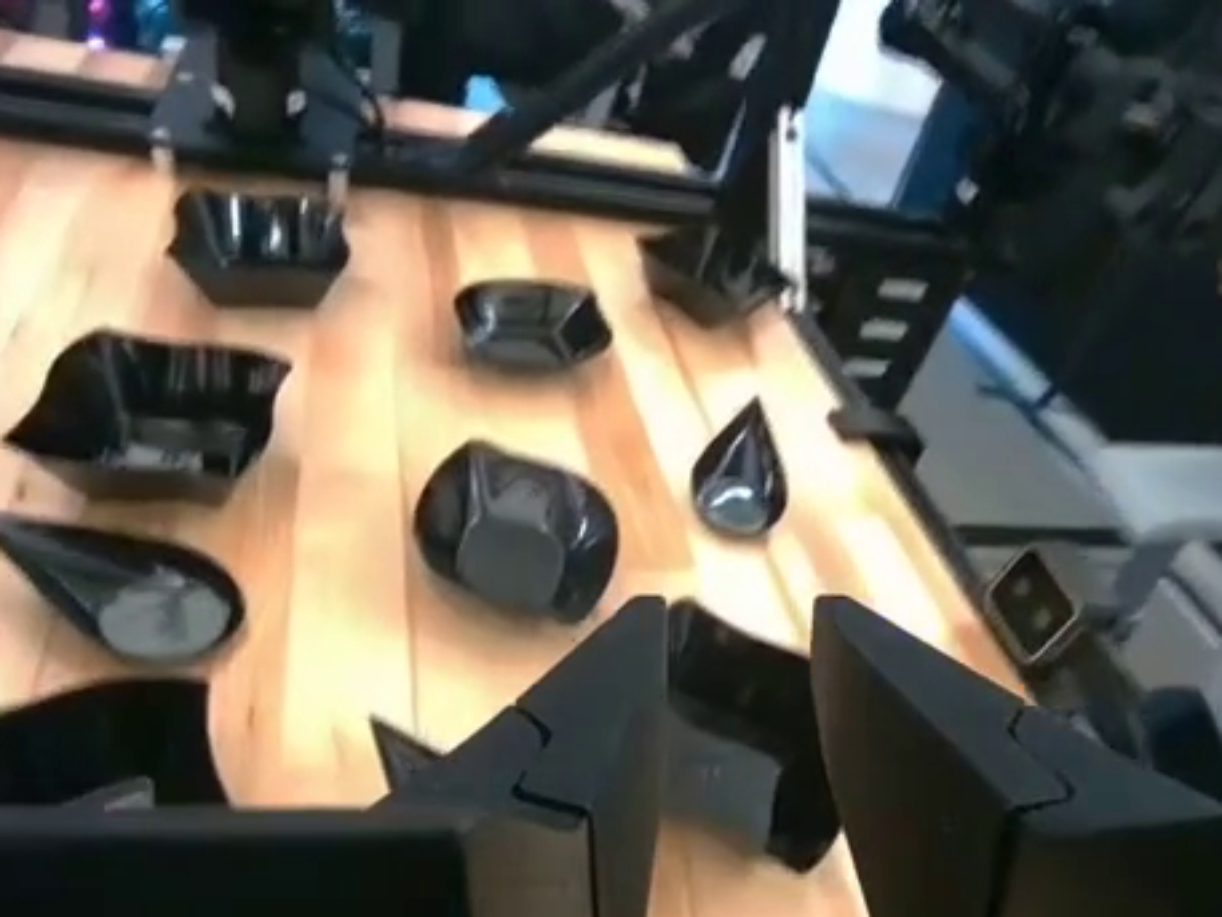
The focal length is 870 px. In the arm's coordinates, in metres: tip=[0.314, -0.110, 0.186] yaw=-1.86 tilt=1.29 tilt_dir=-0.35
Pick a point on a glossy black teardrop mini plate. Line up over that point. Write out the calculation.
Glossy black teardrop mini plate: at (140, 589)
Where the gripper would land: below the image
Gap right in the image ≈ -0.168 m
Gap up in the image ≈ 0.149 m
Image right, in the arm's axes = (cos(yaw), sin(yaw)) = (cos(-1.86), sin(-1.86)) = (-0.285, -0.958)
Image up, in the arm's axes = (-sin(yaw), cos(yaw)) = (0.958, -0.285)
Move = gap right × image right + gap up × image up = -0.168 × (-0.285, -0.958) + 0.149 × (0.958, -0.285) = (0.191, 0.118) m
Goal = tip + move = (0.314, -0.110) + (0.191, 0.118) = (0.505, 0.008) m
Distance to move = √(0.191² + 0.118²) = 0.225 m
Lined up to begin with (within 0.02 m)? 0.225 ≥ 0.02, so no
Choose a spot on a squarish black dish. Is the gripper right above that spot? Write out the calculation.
Squarish black dish: at (145, 426)
Where the gripper would land: below the image
Gap right in the image ≈ -0.209 m
Gap up in the image ≈ 0.242 m
Image right, in the arm's axes = (cos(yaw), sin(yaw)) = (cos(-1.86), sin(-1.86)) = (-0.285, -0.958)
Image up, in the arm's axes = (-sin(yaw), cos(yaw)) = (0.958, -0.285)
Move = gap right × image right + gap up × image up = -0.209 × (-0.285, -0.958) + 0.242 × (0.958, -0.285) = (0.291, 0.131) m
Goal = tip + move = (0.314, -0.110) + (0.291, 0.131) = (0.605, 0.021) m
Distance to move = √(0.291² + 0.131²) = 0.319 m
Lined up (within 0.02 m)? 0.319 ≥ 0.02, so no
